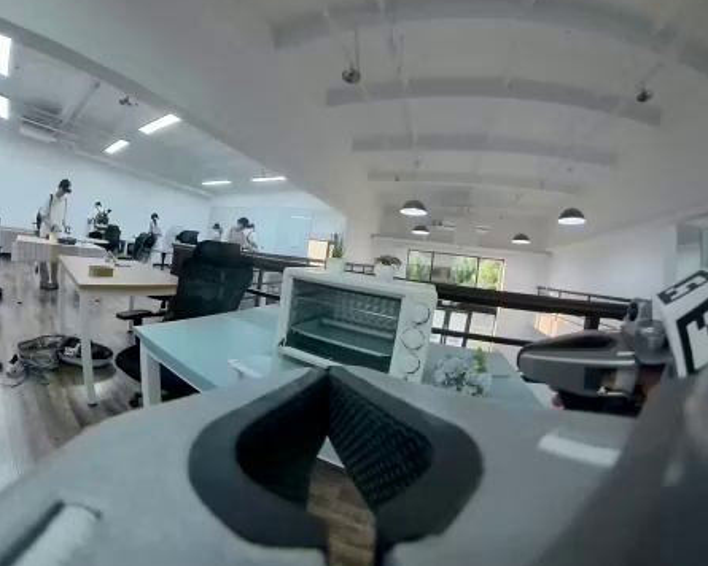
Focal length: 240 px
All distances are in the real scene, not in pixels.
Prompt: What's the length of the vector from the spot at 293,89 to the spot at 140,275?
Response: About 2.96 meters.

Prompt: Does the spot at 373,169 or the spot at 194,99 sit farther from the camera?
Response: The spot at 373,169 lies farther out.

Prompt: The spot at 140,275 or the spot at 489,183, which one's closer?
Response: I'd say the spot at 140,275.

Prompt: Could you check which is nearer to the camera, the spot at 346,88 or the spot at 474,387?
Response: The spot at 474,387, it seems.

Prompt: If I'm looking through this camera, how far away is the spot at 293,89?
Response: Maybe 2.56 meters.

